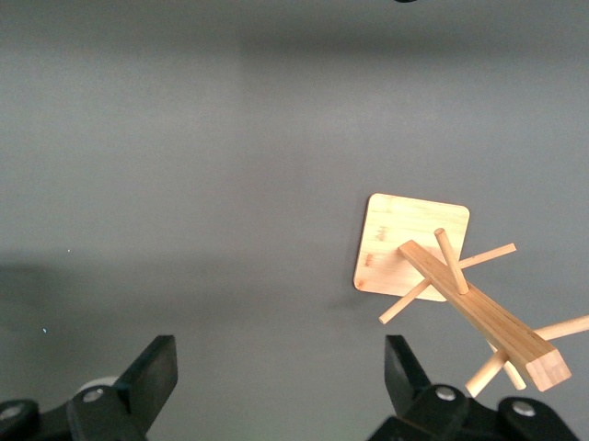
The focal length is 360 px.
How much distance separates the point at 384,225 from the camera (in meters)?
0.565

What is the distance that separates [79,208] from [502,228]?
682mm

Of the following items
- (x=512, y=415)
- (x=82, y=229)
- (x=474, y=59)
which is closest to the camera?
(x=512, y=415)

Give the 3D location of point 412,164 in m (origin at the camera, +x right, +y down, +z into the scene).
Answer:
(0.180, -0.089, 0.555)

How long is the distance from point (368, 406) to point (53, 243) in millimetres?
604

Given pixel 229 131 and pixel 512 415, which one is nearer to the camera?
pixel 512 415

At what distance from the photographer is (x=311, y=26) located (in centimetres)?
51.9

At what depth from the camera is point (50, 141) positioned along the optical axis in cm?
55.1

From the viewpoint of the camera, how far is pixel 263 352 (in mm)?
612

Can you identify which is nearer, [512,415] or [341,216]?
[512,415]

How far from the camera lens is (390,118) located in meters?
0.542

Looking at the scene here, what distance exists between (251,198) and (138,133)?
201 mm

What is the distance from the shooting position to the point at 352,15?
51.6 cm

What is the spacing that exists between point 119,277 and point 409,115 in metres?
0.536

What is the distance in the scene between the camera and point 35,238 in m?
0.578

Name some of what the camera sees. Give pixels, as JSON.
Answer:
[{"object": "wooden rack", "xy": [442, 272]}]

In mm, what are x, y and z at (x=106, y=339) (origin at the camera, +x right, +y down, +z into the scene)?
(-329, 203, 608)

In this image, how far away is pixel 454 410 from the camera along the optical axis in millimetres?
97
